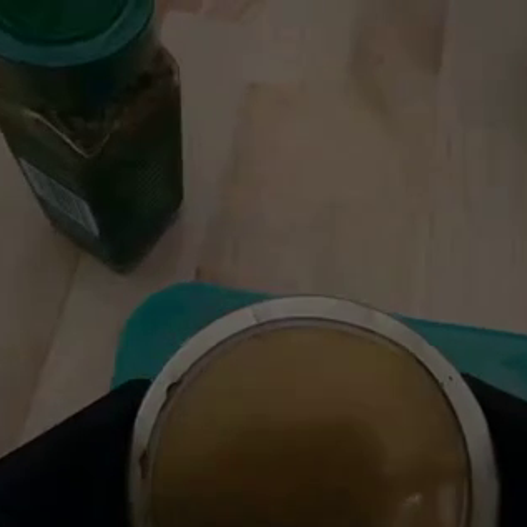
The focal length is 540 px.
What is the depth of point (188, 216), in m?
0.229
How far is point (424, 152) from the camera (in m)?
0.250
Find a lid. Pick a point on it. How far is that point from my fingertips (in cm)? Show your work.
Where the fingertips would meet: at (296, 398), depth ≈ 11.0 cm
Lid: at (315, 481), depth ≈ 8.0 cm
Ahead = object depth - fingertip depth = 8.0 - 11.0 = -3.0 cm
Right of the fingertips ≈ 0.0 cm
Down from the fingertips ≈ 0.7 cm
Straight-line distance = √(ahead² + right² + down²) = √((-3.0)² + 0.0² + 0.7²) = 3.1 cm
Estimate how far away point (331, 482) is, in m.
0.079
